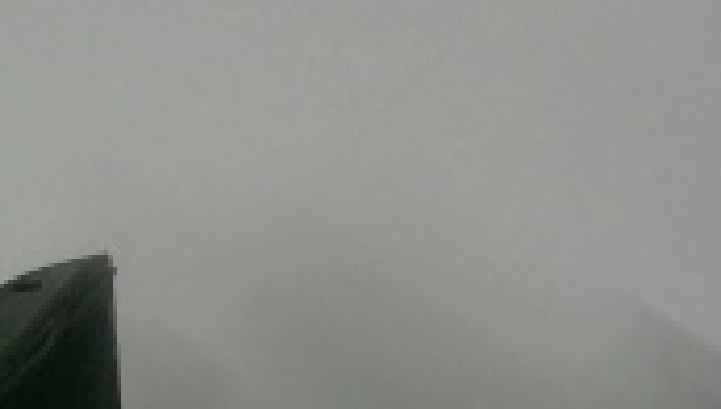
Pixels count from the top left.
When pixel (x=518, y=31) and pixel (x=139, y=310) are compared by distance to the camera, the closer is pixel (x=139, y=310).
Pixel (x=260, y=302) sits 15 centimeters from the camera.
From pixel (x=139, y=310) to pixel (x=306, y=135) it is 5 centimeters.
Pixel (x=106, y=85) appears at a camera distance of 17 centimeters.
